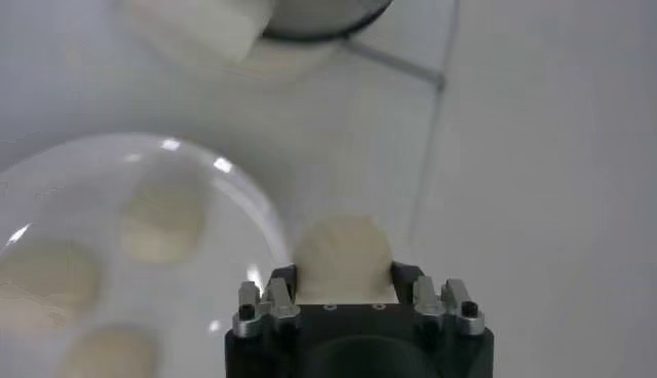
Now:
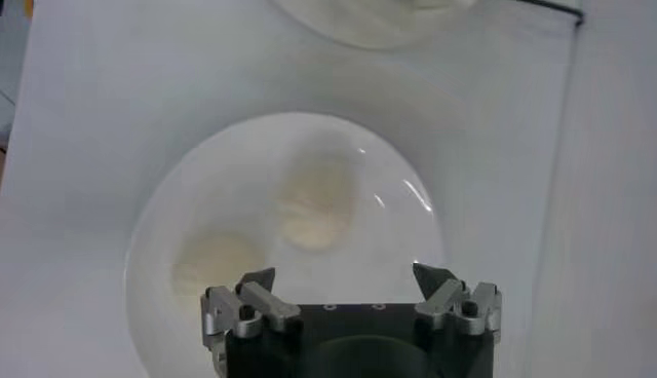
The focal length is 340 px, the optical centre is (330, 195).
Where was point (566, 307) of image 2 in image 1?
hidden
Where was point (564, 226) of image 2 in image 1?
[415, 259]
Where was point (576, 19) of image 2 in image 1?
[438, 84]
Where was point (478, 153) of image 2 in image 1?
[338, 188]
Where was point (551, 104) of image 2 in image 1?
[411, 151]
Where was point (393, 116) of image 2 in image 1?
[254, 147]
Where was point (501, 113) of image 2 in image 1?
[362, 154]
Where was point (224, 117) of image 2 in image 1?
[76, 131]
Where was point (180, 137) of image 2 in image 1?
[23, 144]
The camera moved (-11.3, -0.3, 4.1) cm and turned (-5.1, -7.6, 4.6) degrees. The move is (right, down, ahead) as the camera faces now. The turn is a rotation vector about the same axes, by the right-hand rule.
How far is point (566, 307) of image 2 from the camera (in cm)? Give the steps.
Same point in image 1: hidden, so can't triangulate
Depth ≈ 43.0 cm
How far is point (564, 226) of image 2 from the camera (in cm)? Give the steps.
Same point in image 1: (415, 259)
Lens distortion: small
Without the rotation = (415, 259) rotated by (5.1, 7.6, -4.6) degrees = (467, 221)
Disparity in x = 467 − 564 = -97 px
Pixels from centre = 467 − 330 = 137 px
Depth = (focal length × move right − pixels from centre × move ahead) / disparity = (340 × (-11.3) − 137 × 4.1) / (-97) = (-3842 − 561.7) / (-97) = -4403.7 / (-97) = 45.4 cm
